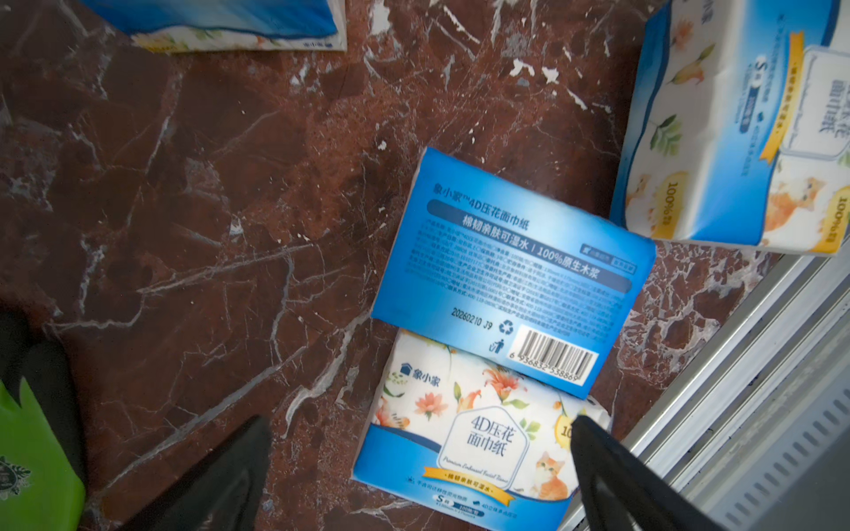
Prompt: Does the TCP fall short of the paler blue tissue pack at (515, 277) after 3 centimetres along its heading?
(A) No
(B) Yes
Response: (B)

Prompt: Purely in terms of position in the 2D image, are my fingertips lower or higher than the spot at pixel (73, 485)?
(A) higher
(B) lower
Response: (A)

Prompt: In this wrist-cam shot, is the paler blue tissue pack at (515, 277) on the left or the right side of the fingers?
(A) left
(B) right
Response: (B)

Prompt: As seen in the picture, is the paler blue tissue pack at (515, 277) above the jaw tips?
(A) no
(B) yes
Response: (B)

